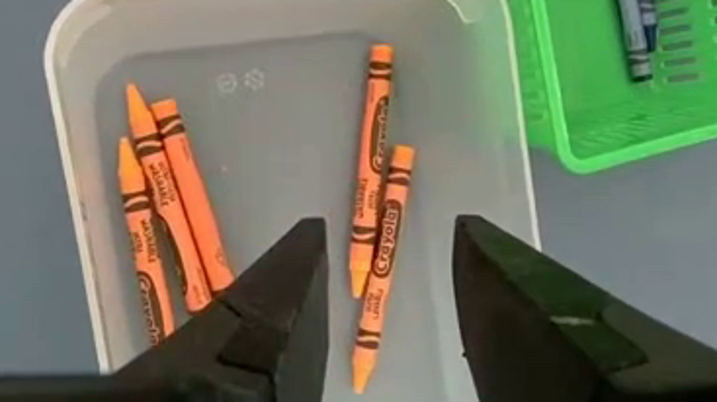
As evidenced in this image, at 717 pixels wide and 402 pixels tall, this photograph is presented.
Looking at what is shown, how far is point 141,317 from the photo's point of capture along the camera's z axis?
8.23 inches

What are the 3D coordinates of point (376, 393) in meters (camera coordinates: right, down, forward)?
(0.006, 0.072, 0.244)

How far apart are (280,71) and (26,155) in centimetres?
8.9

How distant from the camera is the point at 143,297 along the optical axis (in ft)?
0.678

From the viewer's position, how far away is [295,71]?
22.7 cm

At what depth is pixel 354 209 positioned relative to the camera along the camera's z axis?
0.780ft

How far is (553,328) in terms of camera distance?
0.231ft

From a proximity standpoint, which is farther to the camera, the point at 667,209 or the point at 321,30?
the point at 667,209

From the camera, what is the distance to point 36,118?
19.8 centimetres

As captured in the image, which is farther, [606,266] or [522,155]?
[606,266]

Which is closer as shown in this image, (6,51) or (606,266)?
(6,51)

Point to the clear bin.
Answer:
(274,55)

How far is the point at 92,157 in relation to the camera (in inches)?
7.96

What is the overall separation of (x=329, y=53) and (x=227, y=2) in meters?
0.065

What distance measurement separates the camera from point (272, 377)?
0.060 m

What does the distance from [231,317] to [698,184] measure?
0.936ft

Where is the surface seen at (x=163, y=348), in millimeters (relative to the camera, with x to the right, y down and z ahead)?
(-20, 15, 65)

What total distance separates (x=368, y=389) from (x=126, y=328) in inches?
3.61
